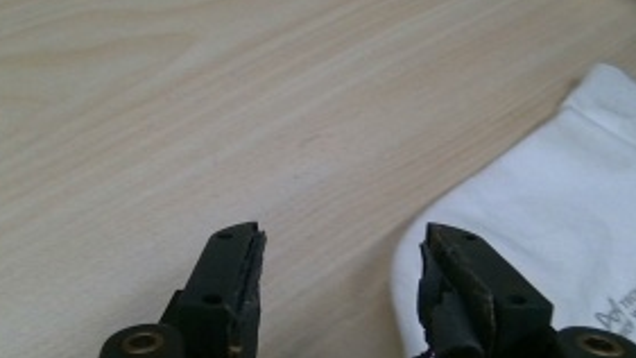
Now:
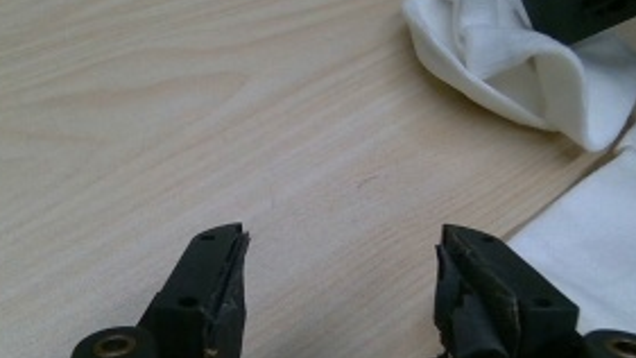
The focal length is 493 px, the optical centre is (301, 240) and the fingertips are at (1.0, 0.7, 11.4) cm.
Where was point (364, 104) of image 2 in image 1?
[310, 66]
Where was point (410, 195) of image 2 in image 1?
[353, 154]
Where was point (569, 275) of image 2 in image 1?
[500, 228]
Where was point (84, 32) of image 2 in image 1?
out of view
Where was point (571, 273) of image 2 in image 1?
[503, 226]
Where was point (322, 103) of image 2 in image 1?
[268, 64]
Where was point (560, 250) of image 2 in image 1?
[494, 205]
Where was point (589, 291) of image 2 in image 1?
[519, 243]
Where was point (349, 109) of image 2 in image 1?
[295, 71]
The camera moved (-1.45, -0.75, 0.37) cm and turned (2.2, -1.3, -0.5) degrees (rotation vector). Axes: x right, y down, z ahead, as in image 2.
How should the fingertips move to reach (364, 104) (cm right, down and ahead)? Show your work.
Same point in image 1: (310, 66)
Lens distortion: small
With the camera's turn undone = (310, 66) rotated by (-2.2, 1.3, 0.5) degrees = (322, 87)
Disparity in x = 322 - 364 = -42 px
Pixels from centre = 322 - 301 = 21 px
Depth = (focal length * move right - pixels from centre * move ahead) / disparity = (493 * (-1.45) - 21 * 0.37) / (-42) = (-714.85 - 7.77) / (-42) = -722.62 / (-42) = 17.2 cm
Right of the camera = (x - centre x) * depth / focal length = (364 - 301) * 17.2 / 493 = 2.2 cm
Down from the camera = (y - centre y) * depth / focal length = (104 - 240) * 17.2 / 493 = -4.7 cm
Offset = (right, down, depth) - fingertips = (2.2, -4.7, 17.2) - (1.0, 0.7, 11.4) = (1.2, -5.4, 5.8) cm
Would the fingertips close on that exact spot? no
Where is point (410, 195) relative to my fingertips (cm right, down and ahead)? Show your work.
Same point in image 1: (353, 154)
Lens distortion: small
With the camera's turn undone = (353, 154) rotated by (-2.2, 1.3, 0.5) degrees = (365, 174)
Disparity in x = 365 - 410 = -45 px
Pixels from centre = 365 - 301 = 64 px
Depth = (focal length * move right - pixels from centre * move ahead) / disparity = (493 * (-1.45) - 64 * 0.37) / (-45) = (-714.85 - 23.68) / (-45) = -738.53 / (-45) = 16.4 cm
Right of the camera = (x - centre x) * depth / focal length = (410 - 301) * 16.4 / 493 = 3.6 cm
Down from the camera = (y - centre y) * depth / focal length = (195 - 240) * 16.4 / 493 = -1.5 cm
Offset = (right, down, depth) - fingertips = (3.6, -1.5, 16.4) - (1.0, 0.7, 11.4) = (2.6, -2.2, 5.0) cm
Would the fingertips close on that exact spot? no
